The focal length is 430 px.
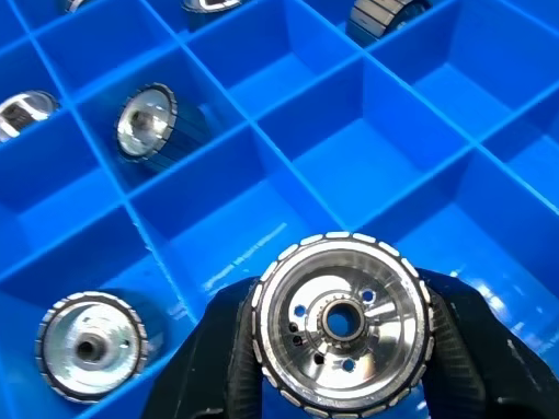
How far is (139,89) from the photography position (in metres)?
0.178

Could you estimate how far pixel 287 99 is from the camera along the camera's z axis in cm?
15.5

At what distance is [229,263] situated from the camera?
16.4 centimetres

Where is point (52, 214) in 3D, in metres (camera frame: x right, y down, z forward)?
(-0.097, 0.002, 0.186)

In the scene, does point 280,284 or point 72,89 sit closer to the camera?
point 280,284

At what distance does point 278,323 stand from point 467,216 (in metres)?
0.096

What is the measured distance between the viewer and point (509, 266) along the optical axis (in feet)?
0.472

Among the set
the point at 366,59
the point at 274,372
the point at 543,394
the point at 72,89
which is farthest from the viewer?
the point at 72,89

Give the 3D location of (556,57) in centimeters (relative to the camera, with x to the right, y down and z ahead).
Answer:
(9.6, -5.3, 14.8)

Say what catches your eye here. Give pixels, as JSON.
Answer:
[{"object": "ribbed metal roller", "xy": [340, 323]}]

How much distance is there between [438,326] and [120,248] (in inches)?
4.52

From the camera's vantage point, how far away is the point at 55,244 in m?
0.138

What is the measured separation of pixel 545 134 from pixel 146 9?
177mm

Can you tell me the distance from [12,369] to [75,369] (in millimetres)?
16

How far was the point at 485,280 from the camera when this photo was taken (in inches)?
5.62

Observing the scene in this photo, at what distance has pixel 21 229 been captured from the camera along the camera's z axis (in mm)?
181

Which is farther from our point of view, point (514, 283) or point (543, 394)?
point (514, 283)

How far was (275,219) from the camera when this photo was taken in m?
0.169
